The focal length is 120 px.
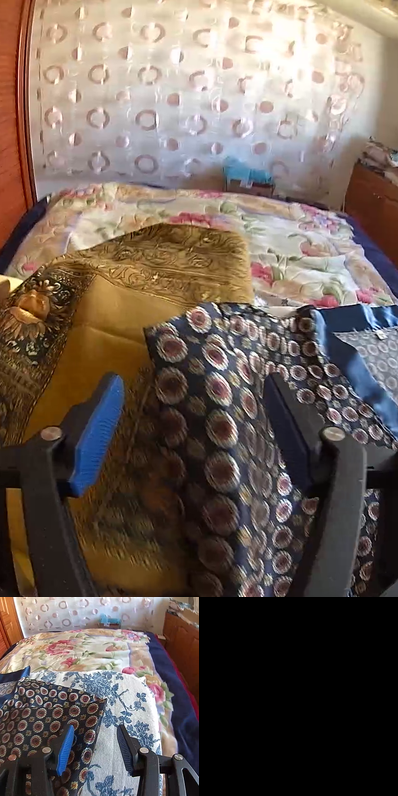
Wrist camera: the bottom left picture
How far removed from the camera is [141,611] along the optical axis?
1.397 meters

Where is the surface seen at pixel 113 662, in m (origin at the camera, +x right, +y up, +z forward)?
(0.080, 0.198, 0.683)

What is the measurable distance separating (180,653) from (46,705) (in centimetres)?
165.6

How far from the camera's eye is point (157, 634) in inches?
64.95

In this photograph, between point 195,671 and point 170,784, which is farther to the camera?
point 195,671

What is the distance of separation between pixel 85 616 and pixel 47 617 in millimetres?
625

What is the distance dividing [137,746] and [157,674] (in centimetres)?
63.4

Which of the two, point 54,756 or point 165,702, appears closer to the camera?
point 54,756

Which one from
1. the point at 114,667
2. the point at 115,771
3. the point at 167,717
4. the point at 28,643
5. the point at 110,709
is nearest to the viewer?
the point at 115,771

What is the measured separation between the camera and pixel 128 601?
4.326 feet

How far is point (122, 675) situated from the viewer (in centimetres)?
22.9

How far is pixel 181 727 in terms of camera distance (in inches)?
15.70

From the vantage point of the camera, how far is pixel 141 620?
1509mm

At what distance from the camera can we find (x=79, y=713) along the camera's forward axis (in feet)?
0.547

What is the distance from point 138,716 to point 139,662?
603 millimetres

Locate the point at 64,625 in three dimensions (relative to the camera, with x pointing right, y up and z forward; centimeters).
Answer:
(-53.9, 112.4, 161.9)

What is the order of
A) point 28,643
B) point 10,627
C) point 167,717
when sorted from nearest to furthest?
point 167,717 → point 28,643 → point 10,627

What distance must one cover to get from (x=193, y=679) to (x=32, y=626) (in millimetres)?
2454

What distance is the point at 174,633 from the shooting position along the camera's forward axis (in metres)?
1.293

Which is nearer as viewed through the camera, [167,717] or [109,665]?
[167,717]

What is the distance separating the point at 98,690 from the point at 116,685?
0.035m

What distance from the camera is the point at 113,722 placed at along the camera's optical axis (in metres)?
0.167

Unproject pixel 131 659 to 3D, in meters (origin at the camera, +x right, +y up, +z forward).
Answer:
(0.203, 0.233, 0.718)
